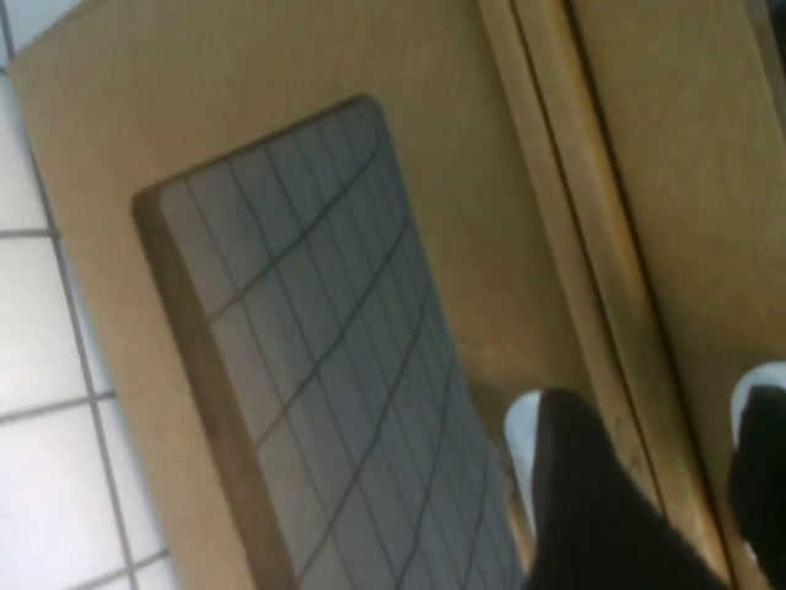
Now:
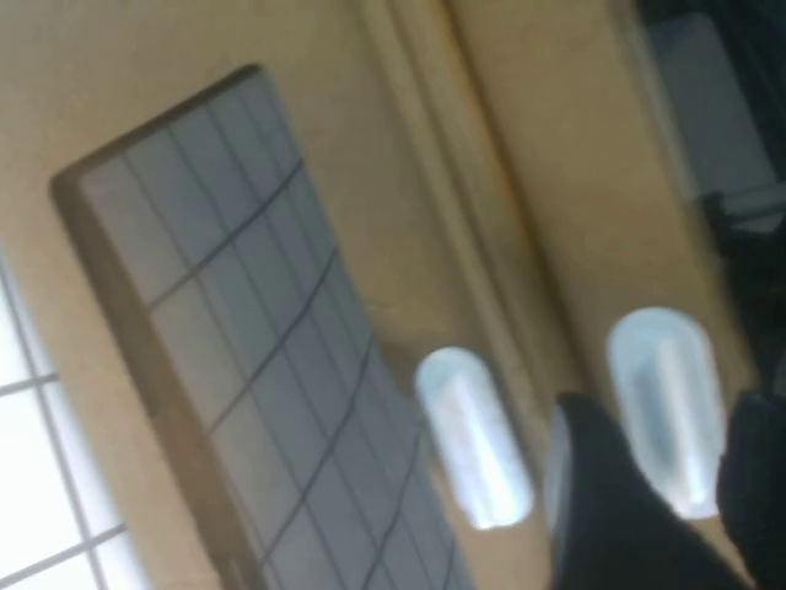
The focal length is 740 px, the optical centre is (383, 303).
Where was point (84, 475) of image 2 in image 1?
[130, 495]
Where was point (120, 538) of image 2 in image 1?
[162, 564]
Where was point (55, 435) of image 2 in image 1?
[106, 453]
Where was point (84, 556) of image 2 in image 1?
[125, 579]
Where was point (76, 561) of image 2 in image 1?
[117, 584]
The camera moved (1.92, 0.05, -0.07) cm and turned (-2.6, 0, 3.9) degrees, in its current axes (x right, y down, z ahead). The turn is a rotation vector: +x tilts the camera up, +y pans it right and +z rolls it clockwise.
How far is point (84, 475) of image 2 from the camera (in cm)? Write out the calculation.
Same point in image 1: (130, 495)
Lens distortion: small
Without the rotation = (130, 495) rotated by (2.6, 0, -3.9) degrees = (145, 476)
Parallax in x = 145 - 84 = 61 px
Pixels from centre = 145 - 383 = -238 px
Depth = (focal length × move right - pixels from centre × move ahead) / parallax = (740 × 1.92 - (-238) × (-0.07)) / 61 = (1420.8 - 16.66) / 61 = 1404.14 / 61 = 23.0 cm
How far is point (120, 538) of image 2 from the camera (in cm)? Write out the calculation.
Same point in image 1: (162, 564)
Lens distortion: small
Without the rotation = (162, 564) rotated by (2.6, 0, -3.9) degrees = (182, 541)
Parallax in x = 182 - 120 = 62 px
Pixels from centre = 182 - 383 = -201 px
Depth = (focal length × move right - pixels from centre × move ahead) / parallax = (740 × 1.92 - (-201) × (-0.07)) / 62 = (1420.8 - 14.07) / 62 = 1406.73 / 62 = 22.7 cm
